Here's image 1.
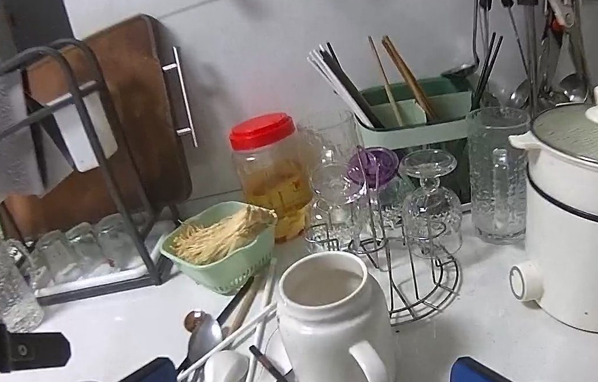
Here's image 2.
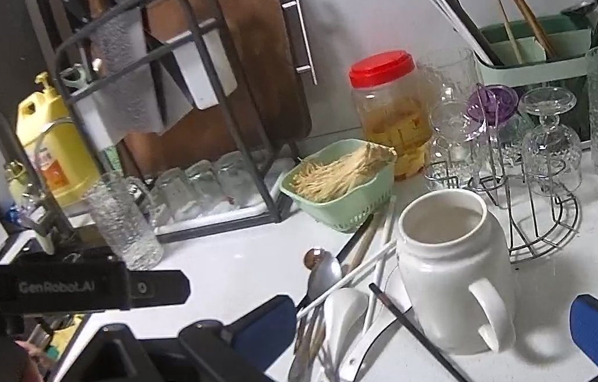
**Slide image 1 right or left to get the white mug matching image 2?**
Right.

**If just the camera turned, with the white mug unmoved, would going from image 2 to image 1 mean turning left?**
No.

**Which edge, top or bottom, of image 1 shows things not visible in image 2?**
Top.

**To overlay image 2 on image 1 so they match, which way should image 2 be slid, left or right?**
Left.

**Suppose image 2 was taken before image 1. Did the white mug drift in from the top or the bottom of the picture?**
The top.

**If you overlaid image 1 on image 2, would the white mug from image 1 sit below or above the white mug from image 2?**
Below.

